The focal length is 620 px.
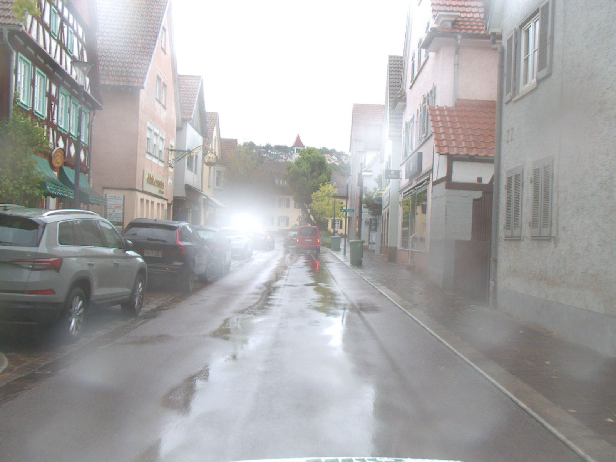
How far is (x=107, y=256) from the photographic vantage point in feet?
30.0

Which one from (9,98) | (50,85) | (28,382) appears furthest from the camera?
(50,85)

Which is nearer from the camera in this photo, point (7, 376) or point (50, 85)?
point (7, 376)

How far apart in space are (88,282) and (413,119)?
66.7 ft

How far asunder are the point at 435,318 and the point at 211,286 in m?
7.78

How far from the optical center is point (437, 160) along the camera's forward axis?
18861 millimetres

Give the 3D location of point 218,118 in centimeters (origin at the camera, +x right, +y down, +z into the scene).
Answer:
(-733, -881, 5113)

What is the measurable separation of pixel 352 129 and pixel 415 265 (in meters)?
56.1

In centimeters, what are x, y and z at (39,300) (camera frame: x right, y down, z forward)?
(-316, 78, 741)

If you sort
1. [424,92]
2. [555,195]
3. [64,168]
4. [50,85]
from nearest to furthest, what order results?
[555,195], [50,85], [64,168], [424,92]

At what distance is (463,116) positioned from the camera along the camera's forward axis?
18.8m

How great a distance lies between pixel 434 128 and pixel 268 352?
1194 cm

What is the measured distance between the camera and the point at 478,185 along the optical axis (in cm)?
1717

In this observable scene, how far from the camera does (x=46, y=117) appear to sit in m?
19.4

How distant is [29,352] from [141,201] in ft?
76.9

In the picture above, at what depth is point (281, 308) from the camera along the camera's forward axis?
40.9 feet

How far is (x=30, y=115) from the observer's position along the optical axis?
59.0 feet

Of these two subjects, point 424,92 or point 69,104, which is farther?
point 424,92

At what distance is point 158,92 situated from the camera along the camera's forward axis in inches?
1312

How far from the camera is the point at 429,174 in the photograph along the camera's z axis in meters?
21.6

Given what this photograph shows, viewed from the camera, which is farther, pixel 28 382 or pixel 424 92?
pixel 424 92

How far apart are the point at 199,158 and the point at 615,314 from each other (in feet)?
125

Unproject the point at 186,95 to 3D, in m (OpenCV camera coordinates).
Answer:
(-7.85, -8.37, 40.51)
